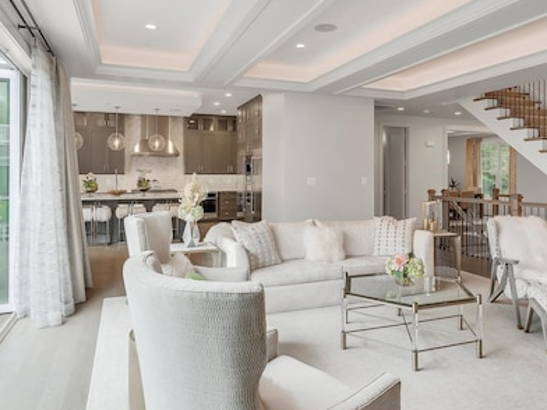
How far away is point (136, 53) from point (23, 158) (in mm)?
1949

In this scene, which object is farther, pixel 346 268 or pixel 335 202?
pixel 335 202

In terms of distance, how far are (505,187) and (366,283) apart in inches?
416

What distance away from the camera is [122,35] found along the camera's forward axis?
4.77 metres

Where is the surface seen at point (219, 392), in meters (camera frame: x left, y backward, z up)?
(0.15, -1.24, -0.51)

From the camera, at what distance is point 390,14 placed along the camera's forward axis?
4112 millimetres

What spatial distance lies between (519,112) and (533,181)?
2418 mm

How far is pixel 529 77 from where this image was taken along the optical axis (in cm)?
518

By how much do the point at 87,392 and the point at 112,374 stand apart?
231 mm

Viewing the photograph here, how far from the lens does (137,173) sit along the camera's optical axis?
10060mm

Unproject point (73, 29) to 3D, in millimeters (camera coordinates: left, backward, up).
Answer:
(1722, -3680, 1518)

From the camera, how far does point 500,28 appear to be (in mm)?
3582

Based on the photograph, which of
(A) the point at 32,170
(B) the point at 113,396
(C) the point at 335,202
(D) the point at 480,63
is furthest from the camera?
(C) the point at 335,202

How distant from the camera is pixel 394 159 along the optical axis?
31.3 ft

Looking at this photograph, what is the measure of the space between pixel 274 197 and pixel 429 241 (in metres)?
2.70

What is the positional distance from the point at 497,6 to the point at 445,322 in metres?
2.71

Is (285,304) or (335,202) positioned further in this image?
(335,202)

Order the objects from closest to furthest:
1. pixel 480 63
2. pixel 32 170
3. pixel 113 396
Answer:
pixel 113 396 < pixel 32 170 < pixel 480 63

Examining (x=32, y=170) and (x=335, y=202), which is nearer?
(x=32, y=170)

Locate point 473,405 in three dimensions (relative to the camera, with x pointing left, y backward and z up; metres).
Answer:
(-1.16, -2.53, -1.15)

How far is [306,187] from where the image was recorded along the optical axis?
6627mm

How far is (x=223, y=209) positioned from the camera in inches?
407

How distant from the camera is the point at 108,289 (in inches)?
204
